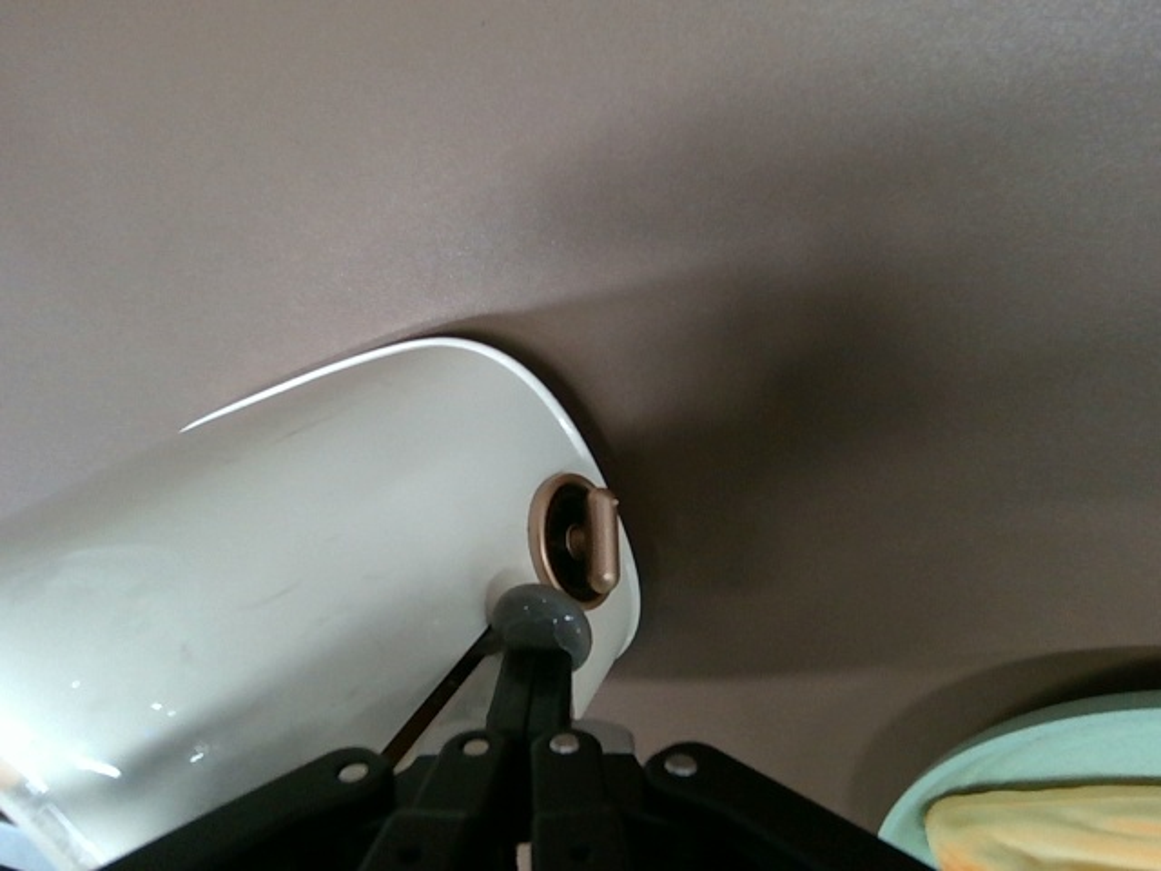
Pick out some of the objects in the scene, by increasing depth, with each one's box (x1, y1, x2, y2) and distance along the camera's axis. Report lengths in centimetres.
1. light green plate: [880, 691, 1161, 867], 19.9 cm
2. yellow bread: [925, 784, 1161, 871], 20.0 cm

